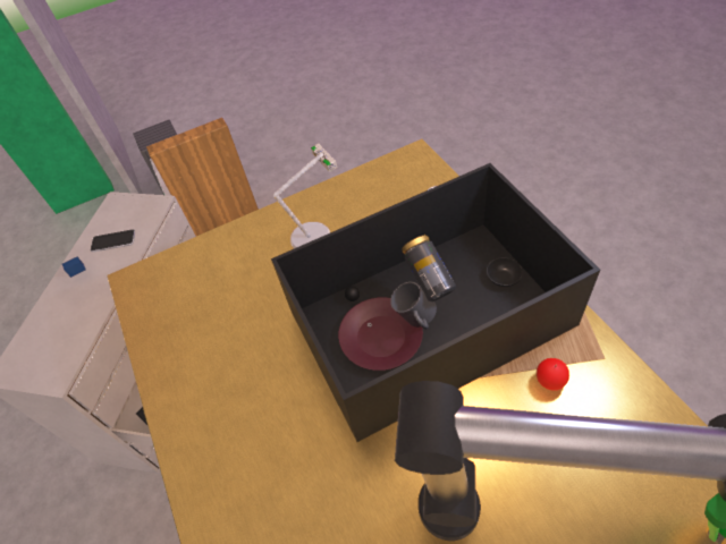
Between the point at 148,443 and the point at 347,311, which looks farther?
the point at 148,443

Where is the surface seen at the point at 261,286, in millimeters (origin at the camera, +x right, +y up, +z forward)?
(-279, -39, 1490)

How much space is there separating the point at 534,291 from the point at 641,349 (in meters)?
1.016

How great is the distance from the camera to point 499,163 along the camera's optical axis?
2840mm

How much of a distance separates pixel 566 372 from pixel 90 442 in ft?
5.125

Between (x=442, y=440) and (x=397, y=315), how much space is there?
2.175ft

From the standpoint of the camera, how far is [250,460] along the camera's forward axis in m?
1.194

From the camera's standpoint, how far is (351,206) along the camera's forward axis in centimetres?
164.0

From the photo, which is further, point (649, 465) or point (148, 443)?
point (148, 443)

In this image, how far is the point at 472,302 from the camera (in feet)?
4.520

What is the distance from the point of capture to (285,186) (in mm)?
1383

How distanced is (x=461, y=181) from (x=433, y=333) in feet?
1.262

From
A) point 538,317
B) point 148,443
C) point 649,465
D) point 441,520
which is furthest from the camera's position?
point 148,443

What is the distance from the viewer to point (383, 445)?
3.877 ft

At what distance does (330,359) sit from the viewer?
132.0 centimetres

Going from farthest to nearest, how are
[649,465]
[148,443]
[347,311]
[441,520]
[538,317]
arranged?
1. [148,443]
2. [347,311]
3. [538,317]
4. [441,520]
5. [649,465]

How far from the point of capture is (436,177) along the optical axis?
167.8cm

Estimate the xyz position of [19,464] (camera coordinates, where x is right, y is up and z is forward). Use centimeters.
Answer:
(-133.1, -74.6, 210.3)

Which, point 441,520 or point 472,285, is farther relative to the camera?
point 472,285

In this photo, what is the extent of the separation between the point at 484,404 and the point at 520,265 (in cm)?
38.4

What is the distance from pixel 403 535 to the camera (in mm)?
1069

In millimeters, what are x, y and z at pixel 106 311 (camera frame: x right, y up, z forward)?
(-791, -120, 1669)

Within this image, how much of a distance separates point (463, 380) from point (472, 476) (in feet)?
0.876
